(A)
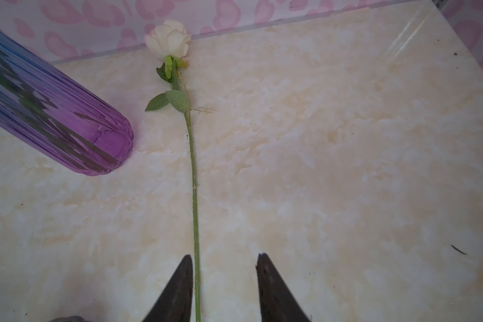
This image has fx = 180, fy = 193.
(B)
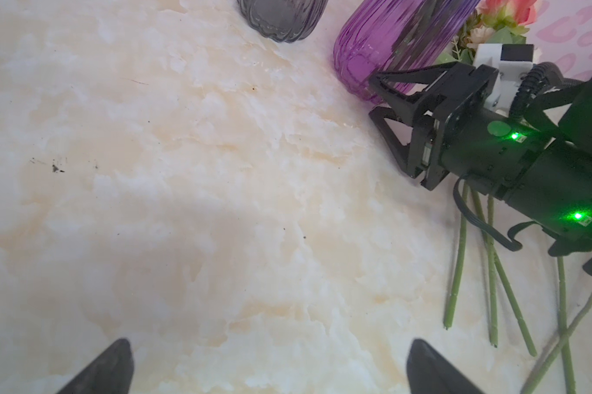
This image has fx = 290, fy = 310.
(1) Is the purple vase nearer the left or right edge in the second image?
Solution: right
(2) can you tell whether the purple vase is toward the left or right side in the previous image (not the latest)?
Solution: left
